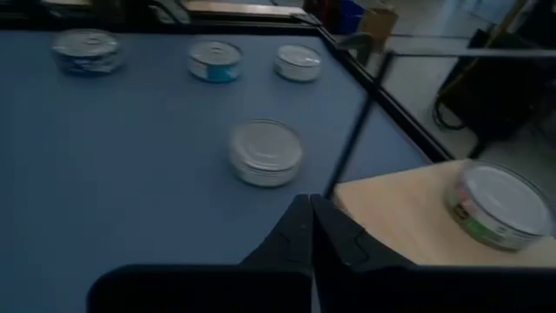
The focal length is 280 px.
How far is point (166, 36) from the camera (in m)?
0.530
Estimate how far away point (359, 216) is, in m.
0.252
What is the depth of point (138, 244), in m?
0.243
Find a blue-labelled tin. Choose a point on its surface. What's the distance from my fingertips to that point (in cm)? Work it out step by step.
Where the fingertips would meet: at (307, 208), depth ≈ 10.9 cm
Blue-labelled tin: at (215, 56), depth ≈ 43.9 cm
Ahead = object depth − fingertip depth = 43.9 − 10.9 = 33.0 cm
Right of the fingertips ≈ -11.2 cm
Down from the fingertips ≈ -18.1 cm
Straight-line distance = √(ahead² + right² + down²) = √(33.0² + (-11.2)² + (-18.1)²) = 39.3 cm
